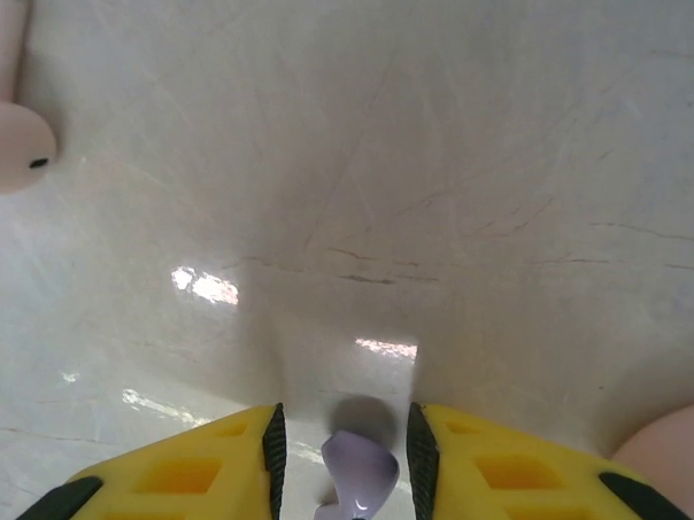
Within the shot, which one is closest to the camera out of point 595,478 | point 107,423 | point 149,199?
point 595,478

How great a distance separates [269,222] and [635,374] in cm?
7.3

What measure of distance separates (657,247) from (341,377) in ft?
0.20

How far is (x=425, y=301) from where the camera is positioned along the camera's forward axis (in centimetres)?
8.3

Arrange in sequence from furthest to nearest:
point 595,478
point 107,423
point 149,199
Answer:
point 107,423
point 149,199
point 595,478

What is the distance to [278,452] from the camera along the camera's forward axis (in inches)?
3.38

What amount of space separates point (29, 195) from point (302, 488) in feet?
0.28

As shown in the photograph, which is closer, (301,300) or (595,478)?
(595,478)

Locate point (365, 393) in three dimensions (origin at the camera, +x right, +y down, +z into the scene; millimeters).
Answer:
(4, 27, 93)

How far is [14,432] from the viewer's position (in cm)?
11.2

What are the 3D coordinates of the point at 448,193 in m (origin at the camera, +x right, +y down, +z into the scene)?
(0.017, -0.011, 0.074)

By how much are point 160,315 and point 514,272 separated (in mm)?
69

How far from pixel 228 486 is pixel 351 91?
60 mm

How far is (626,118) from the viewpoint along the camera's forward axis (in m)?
0.07

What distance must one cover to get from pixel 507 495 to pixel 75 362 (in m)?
0.09

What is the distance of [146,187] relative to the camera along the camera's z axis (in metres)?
0.08

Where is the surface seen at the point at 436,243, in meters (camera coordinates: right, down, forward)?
(0.015, -0.003, 0.078)

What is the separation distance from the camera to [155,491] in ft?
0.21

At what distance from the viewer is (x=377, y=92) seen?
0.227 feet

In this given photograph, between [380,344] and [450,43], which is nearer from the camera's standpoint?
[450,43]

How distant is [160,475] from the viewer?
0.219ft

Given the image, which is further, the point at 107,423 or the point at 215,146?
the point at 107,423

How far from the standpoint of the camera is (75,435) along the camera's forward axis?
110mm
